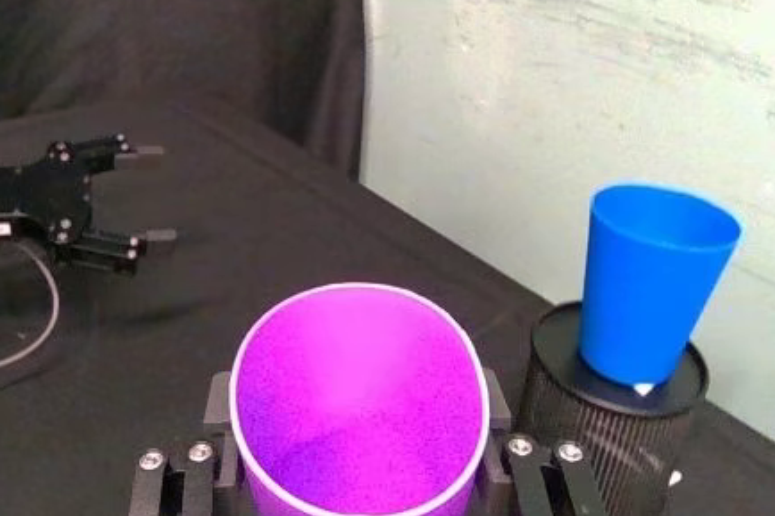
Ranking the purple cup at <358, 388> and the blue cup at <663, 245> by depth, the farther comes out as the blue cup.
At its longest, the blue cup at <663, 245> measures roughly 9.5 centimetres.
